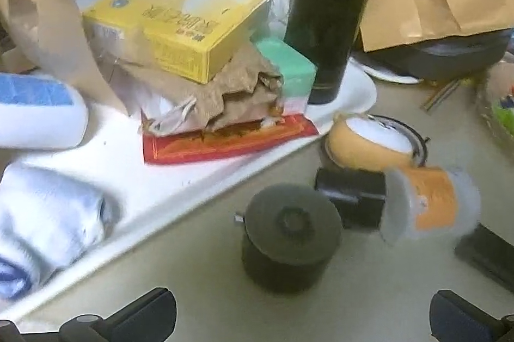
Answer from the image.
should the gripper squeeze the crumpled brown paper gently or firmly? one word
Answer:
gently
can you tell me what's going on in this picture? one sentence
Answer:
a cluttered tabletop seen between two dark gripper fingers, with a dark round object in the middle, a bottle-like thing with an orange label lying on its side, and a white tray holding a yellow box, crumpled brown paper and a folded cloth.
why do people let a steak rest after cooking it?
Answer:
resting helps the meat hold on to its juices when you cut it.
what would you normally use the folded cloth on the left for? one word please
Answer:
wiping
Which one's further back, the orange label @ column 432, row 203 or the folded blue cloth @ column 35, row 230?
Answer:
The orange label.
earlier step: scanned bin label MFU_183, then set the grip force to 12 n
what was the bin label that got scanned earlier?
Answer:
the scanned bin label was MFU_183.
